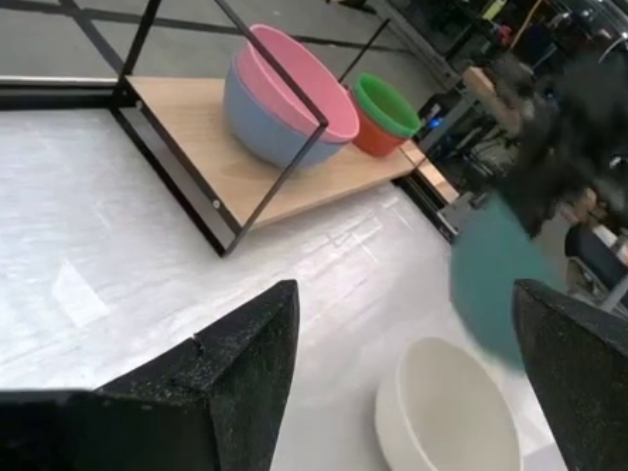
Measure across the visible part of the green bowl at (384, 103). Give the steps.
Real size: about 11.7 cm
Opposite edges: (357, 77), (413, 133)
Apparent size = sqrt((413 - 357)^2 + (133 - 77)^2) = 79 px
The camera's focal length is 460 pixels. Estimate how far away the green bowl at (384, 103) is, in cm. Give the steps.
Distance from the camera = focal length * real size / apparent size = 460 * 11.7 / 79 = 68.1 cm
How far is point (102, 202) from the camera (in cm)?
39.8
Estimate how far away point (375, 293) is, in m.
0.57
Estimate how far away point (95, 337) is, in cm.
32.4
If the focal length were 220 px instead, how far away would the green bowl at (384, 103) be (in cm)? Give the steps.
Distance from the camera = focal length * real size / apparent size = 220 * 11.7 / 79 = 32.6 cm
